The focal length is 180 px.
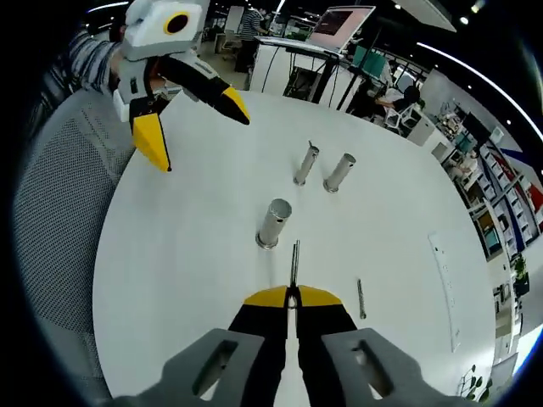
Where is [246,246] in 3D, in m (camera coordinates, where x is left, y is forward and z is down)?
(0.039, 0.189, 0.042)

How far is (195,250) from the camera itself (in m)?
0.17

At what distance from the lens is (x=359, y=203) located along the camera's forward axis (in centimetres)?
27.6

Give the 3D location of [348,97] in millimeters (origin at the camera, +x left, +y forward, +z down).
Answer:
(-760, 1687, -1260)

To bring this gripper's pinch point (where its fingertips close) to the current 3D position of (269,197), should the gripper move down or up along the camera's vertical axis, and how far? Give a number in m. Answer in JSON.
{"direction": "up", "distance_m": 0.074}

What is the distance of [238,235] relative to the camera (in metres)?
0.19

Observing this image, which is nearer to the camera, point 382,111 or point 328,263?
point 328,263

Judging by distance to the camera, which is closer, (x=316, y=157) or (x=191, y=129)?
(x=316, y=157)

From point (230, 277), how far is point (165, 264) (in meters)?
0.07

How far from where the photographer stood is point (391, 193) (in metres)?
0.33

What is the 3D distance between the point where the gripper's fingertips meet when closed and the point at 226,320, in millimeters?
74

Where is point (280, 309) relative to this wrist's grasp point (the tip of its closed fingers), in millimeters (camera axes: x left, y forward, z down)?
(5, -46, -10)

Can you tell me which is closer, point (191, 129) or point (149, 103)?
point (149, 103)

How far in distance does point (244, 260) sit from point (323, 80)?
77.8cm

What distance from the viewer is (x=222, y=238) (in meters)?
0.19

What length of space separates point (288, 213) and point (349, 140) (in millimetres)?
338

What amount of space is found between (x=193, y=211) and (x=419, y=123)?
3.69 metres

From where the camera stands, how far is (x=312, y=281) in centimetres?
18.5

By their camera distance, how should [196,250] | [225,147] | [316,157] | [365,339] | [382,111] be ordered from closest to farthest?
1. [365,339]
2. [196,250]
3. [316,157]
4. [225,147]
5. [382,111]

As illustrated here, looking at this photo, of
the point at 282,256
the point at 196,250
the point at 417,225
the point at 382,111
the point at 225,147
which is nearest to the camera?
the point at 196,250

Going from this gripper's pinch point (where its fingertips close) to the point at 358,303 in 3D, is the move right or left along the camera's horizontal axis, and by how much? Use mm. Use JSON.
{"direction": "right", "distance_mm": 89}

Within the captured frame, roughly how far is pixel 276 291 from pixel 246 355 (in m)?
0.06

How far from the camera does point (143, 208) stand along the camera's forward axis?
173mm

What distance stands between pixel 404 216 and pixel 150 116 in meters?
0.41

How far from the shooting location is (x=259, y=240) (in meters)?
0.20

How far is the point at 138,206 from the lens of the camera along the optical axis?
0.563 ft

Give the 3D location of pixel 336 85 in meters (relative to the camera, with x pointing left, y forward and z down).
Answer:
(-0.596, 1.576, -1.345)
